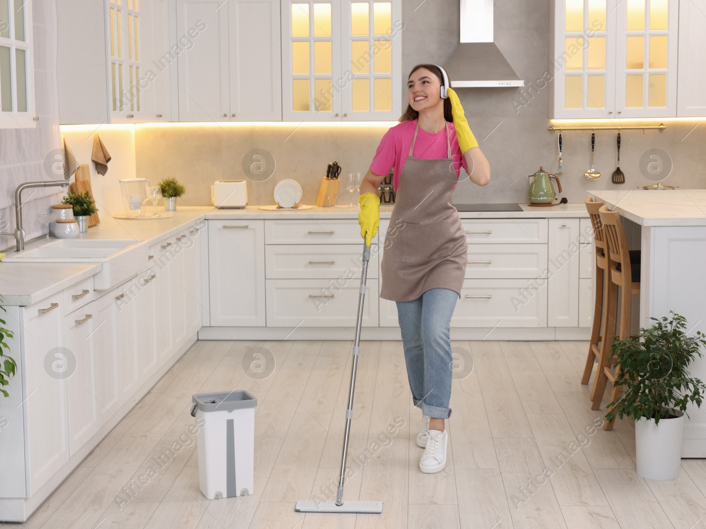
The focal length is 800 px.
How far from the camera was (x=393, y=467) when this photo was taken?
10.0 feet

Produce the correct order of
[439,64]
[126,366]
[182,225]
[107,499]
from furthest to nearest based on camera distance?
[439,64], [182,225], [126,366], [107,499]

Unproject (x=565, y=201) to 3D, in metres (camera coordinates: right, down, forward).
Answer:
(1.39, -0.42, 5.25)

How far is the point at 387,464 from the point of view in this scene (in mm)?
3087

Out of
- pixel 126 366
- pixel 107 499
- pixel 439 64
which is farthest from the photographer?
pixel 439 64

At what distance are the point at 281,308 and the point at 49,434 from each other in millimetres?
2331

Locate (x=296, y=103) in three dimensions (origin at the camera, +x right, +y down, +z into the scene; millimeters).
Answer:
(-351, -1007, 5022)

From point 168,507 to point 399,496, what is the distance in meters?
0.79

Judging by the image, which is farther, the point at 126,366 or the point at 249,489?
the point at 126,366

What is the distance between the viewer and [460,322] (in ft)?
16.2

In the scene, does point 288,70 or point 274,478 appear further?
point 288,70

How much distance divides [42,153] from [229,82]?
1.52m

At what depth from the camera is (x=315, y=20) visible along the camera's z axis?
16.2ft

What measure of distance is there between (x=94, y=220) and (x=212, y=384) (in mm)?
1087

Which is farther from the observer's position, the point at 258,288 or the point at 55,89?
the point at 258,288

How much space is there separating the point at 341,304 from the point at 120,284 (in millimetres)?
1745

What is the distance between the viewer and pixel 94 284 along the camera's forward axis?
10.3 ft

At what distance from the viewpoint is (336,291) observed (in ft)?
16.1

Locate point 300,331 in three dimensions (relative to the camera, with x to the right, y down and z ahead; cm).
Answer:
(-33, 42, 501)

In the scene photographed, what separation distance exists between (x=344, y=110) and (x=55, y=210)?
6.28 feet

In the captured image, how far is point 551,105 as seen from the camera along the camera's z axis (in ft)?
16.7

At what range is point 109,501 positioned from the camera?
2781mm

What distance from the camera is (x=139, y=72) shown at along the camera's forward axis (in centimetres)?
463
